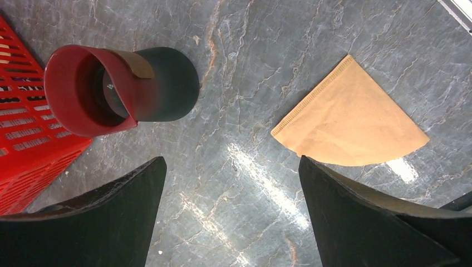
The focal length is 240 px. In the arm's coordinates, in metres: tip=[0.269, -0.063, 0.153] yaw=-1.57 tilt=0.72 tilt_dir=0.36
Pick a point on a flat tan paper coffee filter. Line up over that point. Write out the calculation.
Flat tan paper coffee filter: at (351, 125)
Where the gripper would land: (268, 123)
Offset right in the image: about 0.089 m
Offset up in the image: about 0.003 m
Image right, in the arm's axes = (cos(yaw), sin(yaw)) = (cos(-1.57), sin(-1.57)) = (0.001, -1.000)
Image up, in the arm's axes = (-sin(yaw), cos(yaw)) = (1.000, 0.001)
Move = offset right * image right + offset up * image up = 0.089 * (0.001, -1.000) + 0.003 * (1.000, 0.001) = (0.003, -0.089) m
Goal = tip + move = (0.269, -0.063) + (0.003, -0.089) = (0.272, -0.152) m
Length of the move = sqrt(0.003^2 + (-0.089)^2) = 0.089 m
Lined up before moving (within 0.02 m)? 0.089 >= 0.02, so no
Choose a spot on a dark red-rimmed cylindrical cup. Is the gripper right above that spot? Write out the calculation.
Dark red-rimmed cylindrical cup: at (122, 92)
Where the gripper would land: (268, 123)
Offset right in the image: about -0.089 m
Offset up in the image: about 0.043 m
Image right, in the arm's axes = (cos(yaw), sin(yaw)) = (cos(-1.57), sin(-1.57)) = (0.001, -1.000)
Image up, in the arm's axes = (-sin(yaw), cos(yaw)) = (1.000, 0.001)
Move = offset right * image right + offset up * image up = -0.089 * (0.001, -1.000) + 0.043 * (1.000, 0.001) = (0.043, 0.089) m
Goal = tip + move = (0.269, -0.063) + (0.043, 0.089) = (0.312, 0.026) m
Length of the move = sqrt(0.043^2 + 0.089^2) = 0.099 m
Lined up (within 0.02 m)? 0.099 >= 0.02, so no
